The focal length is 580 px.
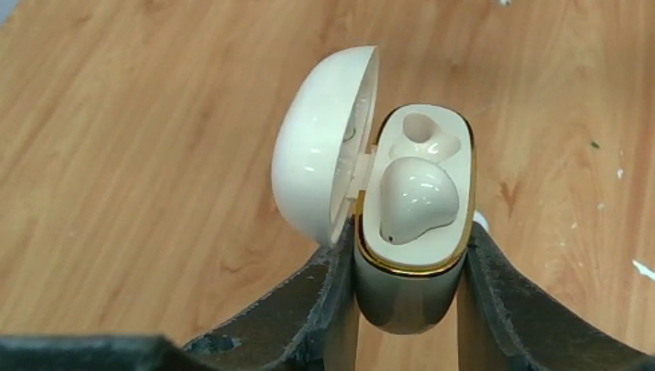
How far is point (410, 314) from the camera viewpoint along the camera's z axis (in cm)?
11.2

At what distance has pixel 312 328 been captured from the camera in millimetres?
84

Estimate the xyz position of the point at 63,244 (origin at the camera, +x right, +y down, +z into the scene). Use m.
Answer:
(-0.183, 0.041, 0.443)

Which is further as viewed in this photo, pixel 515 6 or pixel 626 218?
pixel 515 6

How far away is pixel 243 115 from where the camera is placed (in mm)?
454

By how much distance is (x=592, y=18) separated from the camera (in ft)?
1.323

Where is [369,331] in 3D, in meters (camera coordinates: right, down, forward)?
(0.026, 0.086, 0.346)

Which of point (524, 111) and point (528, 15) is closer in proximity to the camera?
point (524, 111)

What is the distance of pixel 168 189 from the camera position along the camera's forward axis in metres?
0.440

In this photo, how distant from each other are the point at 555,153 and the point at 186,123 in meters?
0.277

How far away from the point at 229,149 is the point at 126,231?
0.297ft

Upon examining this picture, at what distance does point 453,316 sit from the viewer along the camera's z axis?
1.091 feet

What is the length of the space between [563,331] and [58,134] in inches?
19.34

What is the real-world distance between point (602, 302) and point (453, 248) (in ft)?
0.821

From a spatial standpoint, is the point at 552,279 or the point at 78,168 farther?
the point at 78,168

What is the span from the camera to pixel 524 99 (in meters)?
0.388

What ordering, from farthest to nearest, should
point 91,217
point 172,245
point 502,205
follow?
point 91,217 → point 172,245 → point 502,205

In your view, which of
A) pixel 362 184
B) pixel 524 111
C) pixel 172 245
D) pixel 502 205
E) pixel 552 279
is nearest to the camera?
pixel 362 184

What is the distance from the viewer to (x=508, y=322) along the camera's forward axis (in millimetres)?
83

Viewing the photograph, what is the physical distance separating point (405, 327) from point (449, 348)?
227mm

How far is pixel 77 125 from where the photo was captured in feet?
1.638

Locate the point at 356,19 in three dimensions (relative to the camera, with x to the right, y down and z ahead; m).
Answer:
(0.025, -0.136, 0.469)

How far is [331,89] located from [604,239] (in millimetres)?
275
